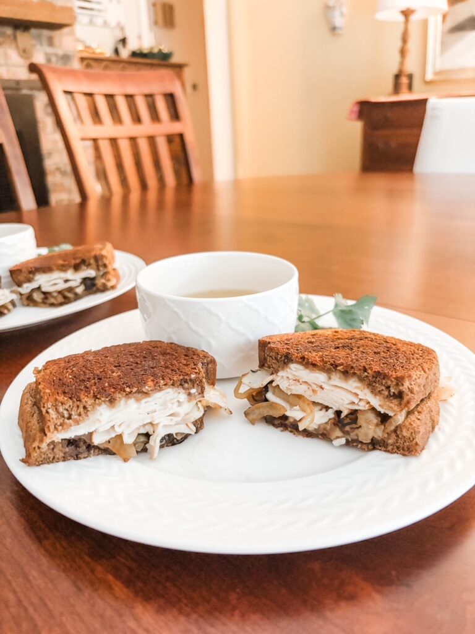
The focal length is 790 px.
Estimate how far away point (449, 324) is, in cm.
55.7
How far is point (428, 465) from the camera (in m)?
0.377
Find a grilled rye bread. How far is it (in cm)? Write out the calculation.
Position in the image: (347, 388)
Opposite edges: (242, 376), (438, 403)
Apparent size = sqrt((438 - 242)^2 + (403 - 376)^2) = 198 px
Real size ≈ 10.6 cm
Distance from the camera = focal length * real size / apparent size = 790 * 10.6 / 198 = 42.3 cm
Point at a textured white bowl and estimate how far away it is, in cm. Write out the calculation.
Position in the image: (219, 313)
Opposite edges: (138, 300), (296, 306)
Apparent size = sqrt((296 - 138)^2 + (306 - 300)^2) = 158 px
Real size ≈ 9.8 cm
Distance from the camera = focal length * real size / apparent size = 790 * 9.8 / 158 = 49.0 cm
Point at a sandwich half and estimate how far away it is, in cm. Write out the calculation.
Position in the image: (117, 402)
Opposite edges: (18, 423), (214, 379)
Apparent size = sqrt((214 - 18)^2 + (423 - 379)^2) = 201 px
Real size ≈ 10.6 cm
Distance from the camera = focal length * real size / apparent size = 790 * 10.6 / 201 = 41.7 cm
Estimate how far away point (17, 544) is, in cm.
35.9
